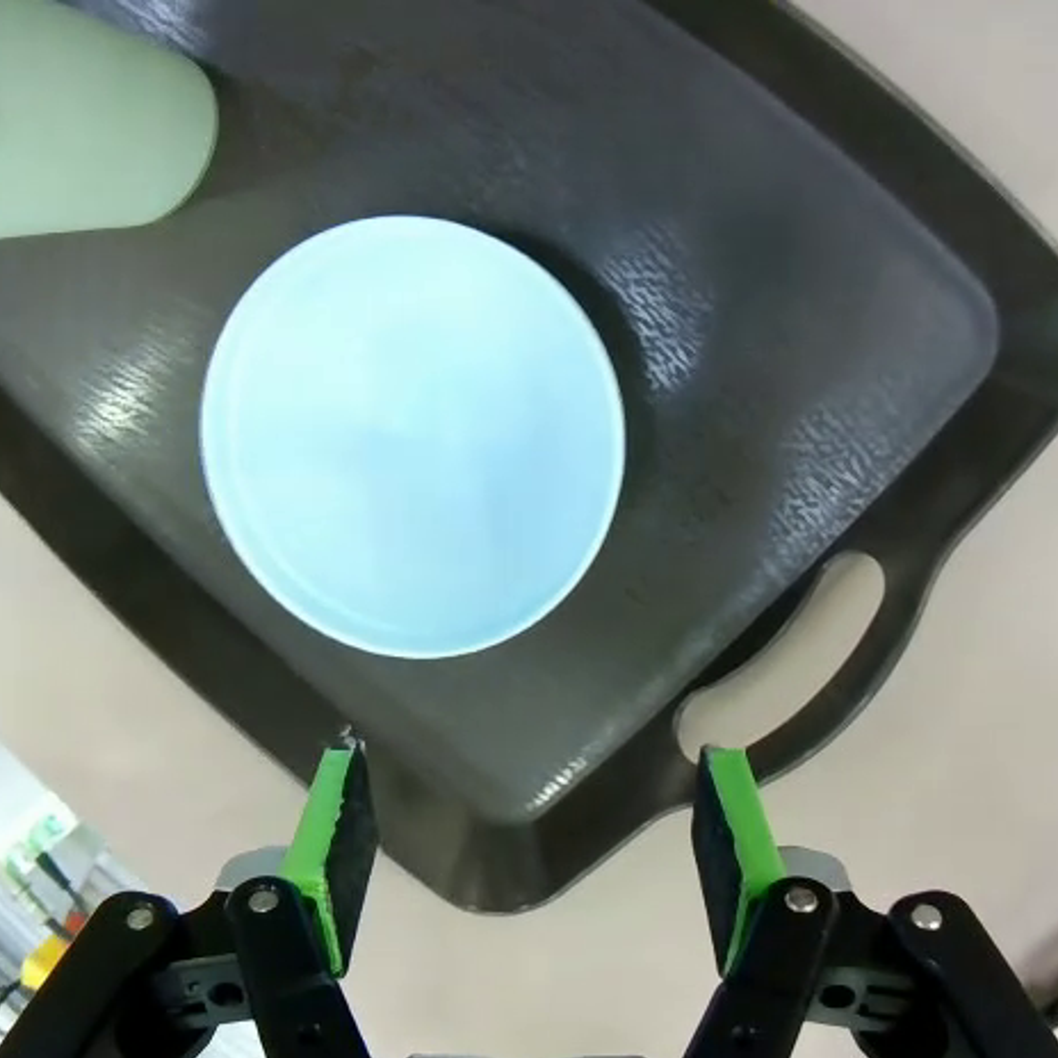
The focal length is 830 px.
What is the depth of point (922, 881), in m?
0.27
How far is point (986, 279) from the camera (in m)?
0.20
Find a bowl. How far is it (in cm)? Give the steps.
Position in the image: (411, 434)
Opposite edges: (411, 217), (411, 657)
Apparent span = 657 - 217 = 440 px
True span ~ 11.4 cm
Distance from the camera = focal length * true span / apparent span = 830 * 11.4 / 440 = 21.5 cm
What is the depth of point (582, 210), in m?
0.23
